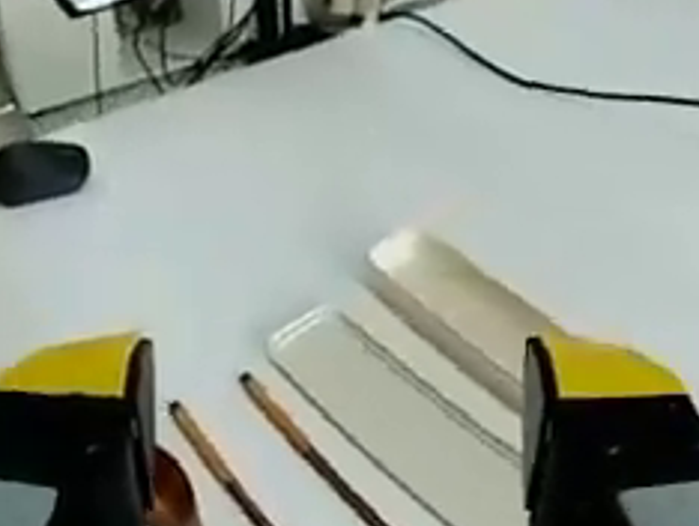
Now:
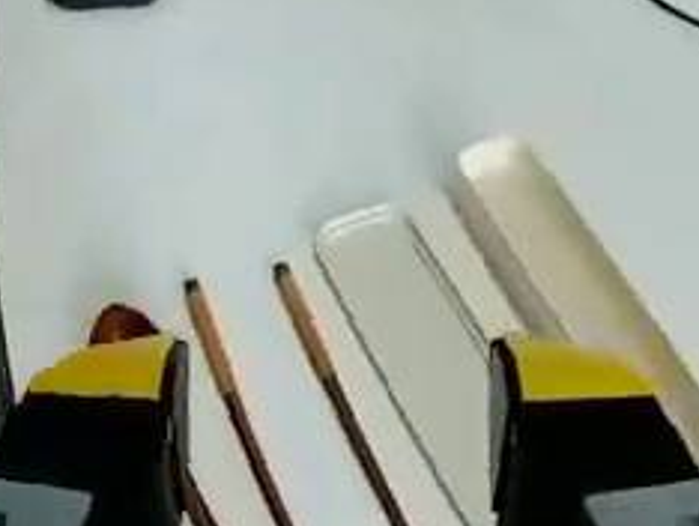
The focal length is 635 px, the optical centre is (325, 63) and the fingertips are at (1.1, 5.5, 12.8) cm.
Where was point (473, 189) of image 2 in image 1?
[391, 279]
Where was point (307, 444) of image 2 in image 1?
[311, 512]
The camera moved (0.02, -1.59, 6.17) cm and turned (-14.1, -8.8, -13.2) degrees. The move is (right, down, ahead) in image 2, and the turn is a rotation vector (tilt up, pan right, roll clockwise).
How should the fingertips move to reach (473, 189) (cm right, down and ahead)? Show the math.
Match in image 1: (391, 279)
Lens distortion: too large to triangulate
Depth ≈ 33.1 cm
Right of the camera ≈ 8.0 cm
Down from the camera ≈ 6.8 cm
Offset = (right, down, depth) - fingertips = (8.0, 6.8, 33.1) - (1.1, 5.5, 12.8) = (6.9, 1.3, 20.3) cm
Is that point where the fingertips would close? no
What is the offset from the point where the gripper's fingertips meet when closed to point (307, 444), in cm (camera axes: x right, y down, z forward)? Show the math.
Match in image 1: (311, 512)
Lens distortion: too large to triangulate
Depth ≈ 23.7 cm
Right of the camera ≈ -0.8 cm
Down from the camera ≈ 16.4 cm
Offset = (right, down, depth) - fingertips = (-0.8, 16.4, 23.7) - (1.1, 5.5, 12.8) = (-1.9, 10.9, 10.9) cm
Is that point where the fingertips would close? no
